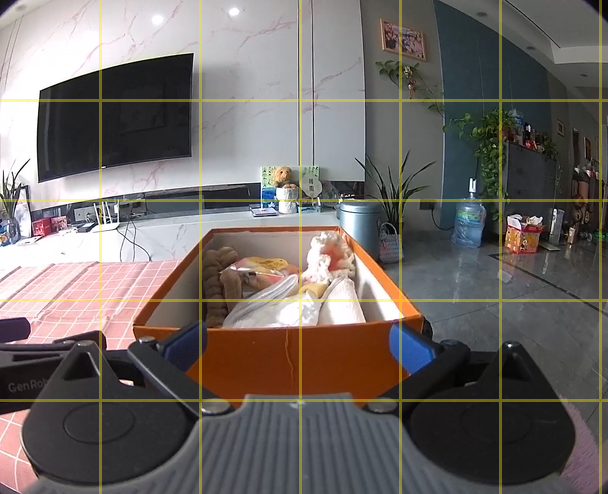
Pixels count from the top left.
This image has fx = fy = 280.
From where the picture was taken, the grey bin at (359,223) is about 5.0 ft away.
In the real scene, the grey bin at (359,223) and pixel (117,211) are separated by 4.9 ft, point to point.
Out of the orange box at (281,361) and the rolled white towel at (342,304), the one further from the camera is the rolled white towel.
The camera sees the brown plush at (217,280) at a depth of 1.1 ft.
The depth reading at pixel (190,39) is 4.4 ft.
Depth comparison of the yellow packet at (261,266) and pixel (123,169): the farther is pixel (123,169).
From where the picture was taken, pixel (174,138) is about 4.8 ft away.
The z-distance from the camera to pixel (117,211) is 5.0 ft.
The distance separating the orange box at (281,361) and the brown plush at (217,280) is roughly 0.6 ft.
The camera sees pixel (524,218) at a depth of 6.1 ft.
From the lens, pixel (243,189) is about 5.9 ft away.
